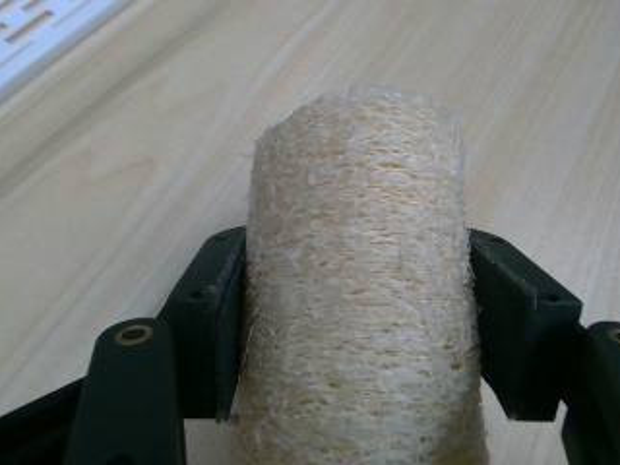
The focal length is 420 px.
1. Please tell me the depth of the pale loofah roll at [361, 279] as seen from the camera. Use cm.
6.1 cm
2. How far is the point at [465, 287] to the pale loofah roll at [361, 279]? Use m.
0.020 m
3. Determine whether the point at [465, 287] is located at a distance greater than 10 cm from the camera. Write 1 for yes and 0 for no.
0
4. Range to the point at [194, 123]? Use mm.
159 mm
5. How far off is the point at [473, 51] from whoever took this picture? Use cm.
17.9 cm
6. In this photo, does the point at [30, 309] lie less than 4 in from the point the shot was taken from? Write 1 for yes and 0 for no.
0
